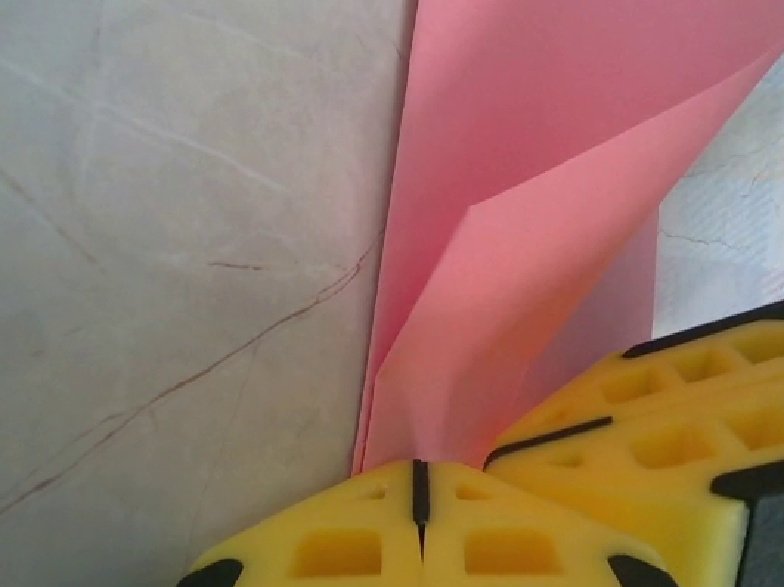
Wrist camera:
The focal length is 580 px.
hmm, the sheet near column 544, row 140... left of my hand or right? right
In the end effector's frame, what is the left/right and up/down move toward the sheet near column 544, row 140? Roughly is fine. right 2 centimetres, up 5 centimetres
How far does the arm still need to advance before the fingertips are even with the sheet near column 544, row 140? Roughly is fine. 3 centimetres
